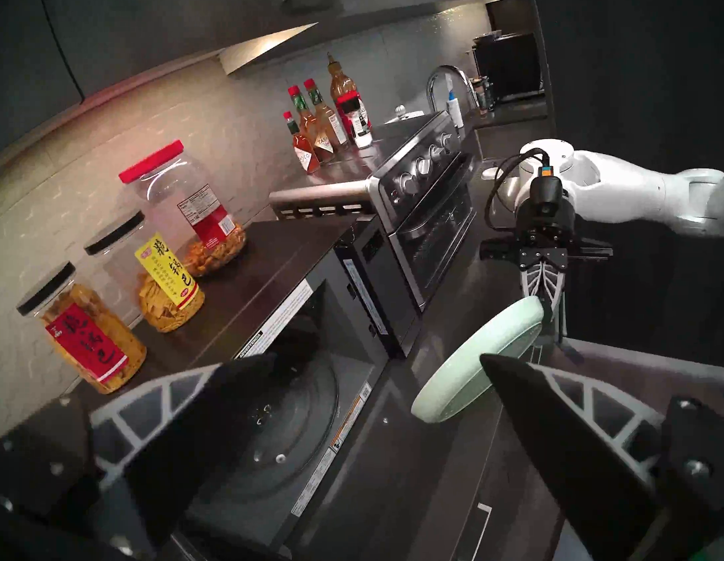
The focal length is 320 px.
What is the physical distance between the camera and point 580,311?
1.247 m

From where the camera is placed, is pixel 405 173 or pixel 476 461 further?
pixel 405 173

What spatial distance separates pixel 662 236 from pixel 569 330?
2.058ft

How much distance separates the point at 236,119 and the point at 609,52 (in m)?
0.910

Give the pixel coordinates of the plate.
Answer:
(475,366)

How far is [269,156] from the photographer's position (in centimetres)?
81.7

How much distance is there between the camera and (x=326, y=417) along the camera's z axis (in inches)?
22.33

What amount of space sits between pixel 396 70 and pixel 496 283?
1061 mm

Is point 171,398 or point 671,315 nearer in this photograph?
point 171,398

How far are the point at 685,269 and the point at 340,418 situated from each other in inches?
46.18

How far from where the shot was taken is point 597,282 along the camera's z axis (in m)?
1.106

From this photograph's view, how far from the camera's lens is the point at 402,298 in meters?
0.626

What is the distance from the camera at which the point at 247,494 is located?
19.67 inches

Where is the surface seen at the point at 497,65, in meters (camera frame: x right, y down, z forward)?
(0.767, -1.227, 1.653)

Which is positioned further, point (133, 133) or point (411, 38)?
point (411, 38)

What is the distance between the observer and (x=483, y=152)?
175.2cm

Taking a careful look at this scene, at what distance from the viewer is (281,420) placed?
599 mm

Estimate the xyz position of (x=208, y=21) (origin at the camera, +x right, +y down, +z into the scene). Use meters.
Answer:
(-0.181, -0.298, 0.322)

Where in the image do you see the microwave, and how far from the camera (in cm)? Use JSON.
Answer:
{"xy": [305, 398], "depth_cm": 62.0}
